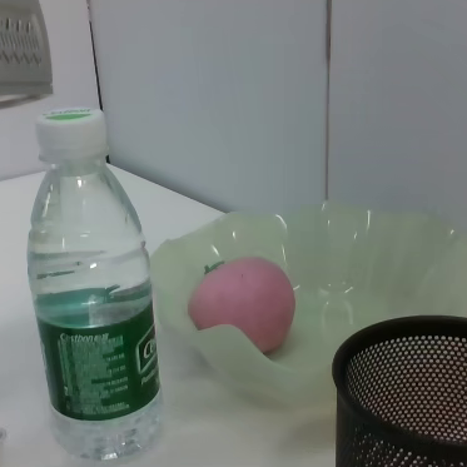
Not the length, the width: how wide is the bottle? Reply in plain English.
For the bottle, the width is 2.3 in.
What's the 3D distance the pale green fruit plate at (362, 267) to the bottle at (87, 252)? Reply in plain English.
In the real scene, the pale green fruit plate at (362, 267) and the bottle at (87, 252) are separated by 9.8 in, point to point.
From end to end, how long is the bottle? Reply in plain English.
The estimate for the length of the bottle is 7.0 in.
